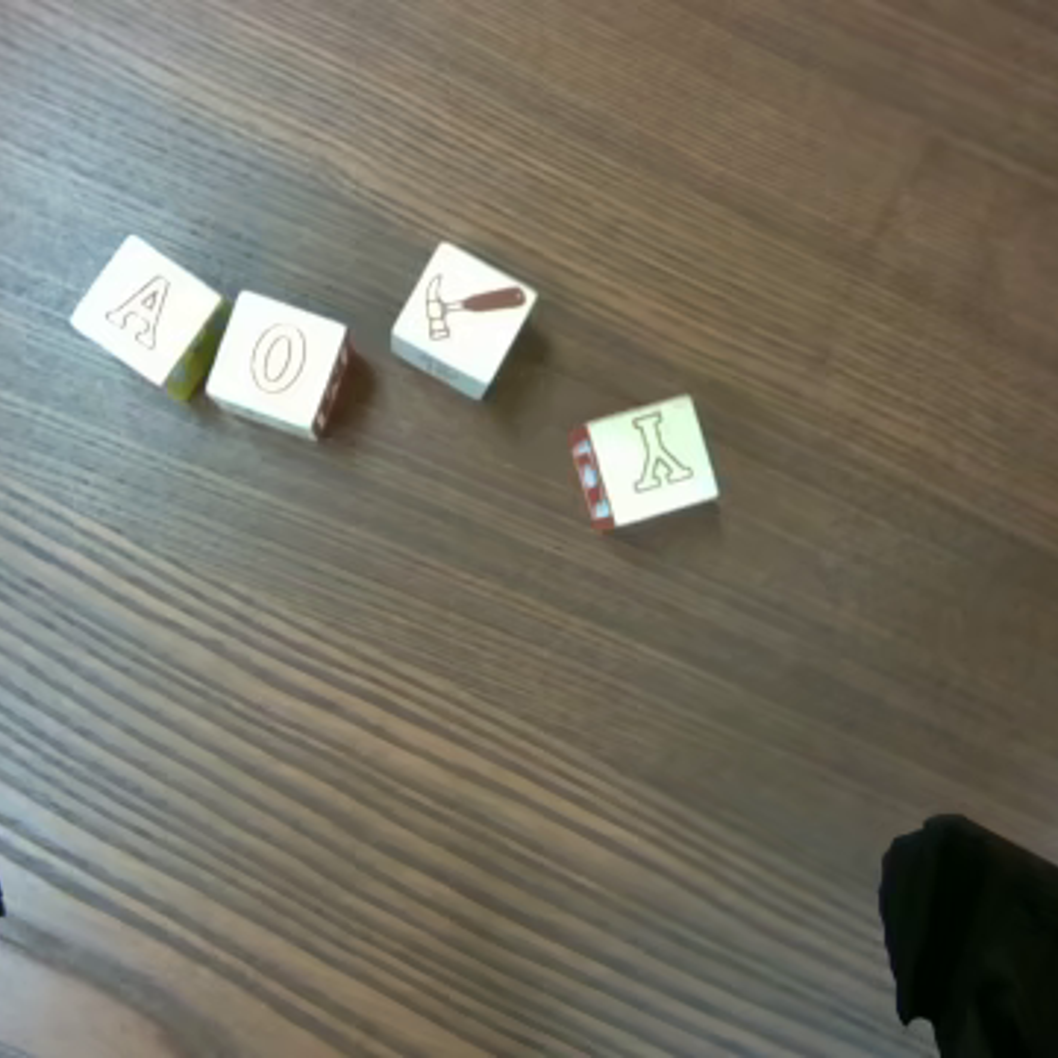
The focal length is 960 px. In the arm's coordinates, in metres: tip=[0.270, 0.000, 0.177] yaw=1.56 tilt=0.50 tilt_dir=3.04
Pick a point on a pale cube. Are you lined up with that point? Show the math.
Pale cube: pixel (151, 312)
Going straight down, the gripper lands at: (413, 670)
Offset right in the image ≈ -0.072 m
Offset up in the image ≈ 0.097 m
Image right, in the arm's axes = (cos(yaw), sin(yaw)) = (cos(1.56), sin(1.56)) = (0.011, 1.000)
Image up, in the arm's axes = (-sin(yaw), cos(yaw)) = (-1.000, 0.011)
Move = offset right × image right + offset up × image up = -0.072 × (0.011, 1.000) + 0.097 × (-1.000, 0.011) = (-0.098, -0.071) m
Target = tip + move = (0.270, 0.000) + (-0.098, -0.071) = (0.172, -0.071) m
Length of the move = √((-0.098)² + (-0.071)²) = 0.121 m
Lined up (within 0.02 m)? 0.121 ≥ 0.02, so no
